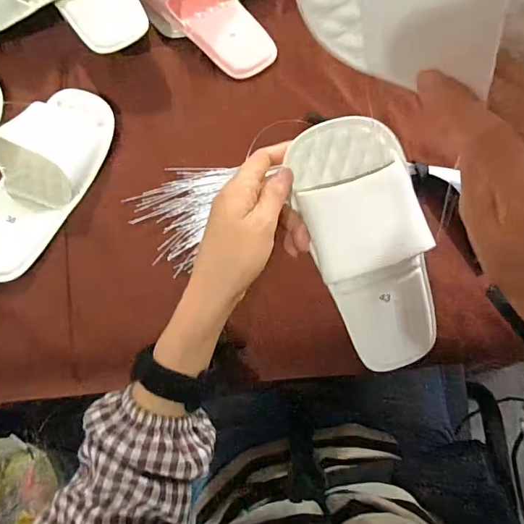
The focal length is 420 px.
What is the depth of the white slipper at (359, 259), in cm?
34.8
